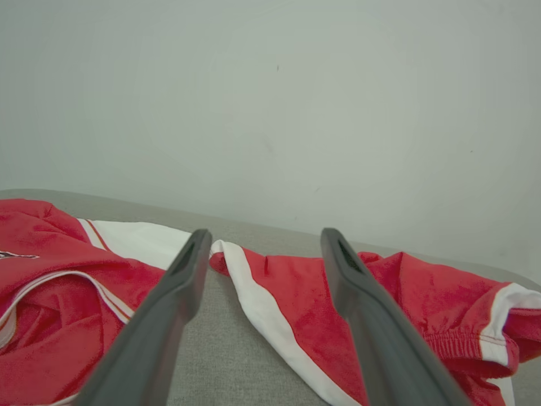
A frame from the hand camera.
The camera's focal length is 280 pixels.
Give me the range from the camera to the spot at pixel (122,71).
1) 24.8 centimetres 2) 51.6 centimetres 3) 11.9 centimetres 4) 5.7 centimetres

2

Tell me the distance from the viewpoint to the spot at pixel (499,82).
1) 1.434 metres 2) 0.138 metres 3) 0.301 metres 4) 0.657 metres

4

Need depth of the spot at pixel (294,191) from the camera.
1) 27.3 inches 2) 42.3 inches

1

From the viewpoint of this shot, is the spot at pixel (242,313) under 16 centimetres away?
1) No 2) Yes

1

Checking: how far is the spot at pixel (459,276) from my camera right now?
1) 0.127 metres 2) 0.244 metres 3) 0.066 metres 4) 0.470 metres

2

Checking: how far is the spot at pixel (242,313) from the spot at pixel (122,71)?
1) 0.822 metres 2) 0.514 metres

2

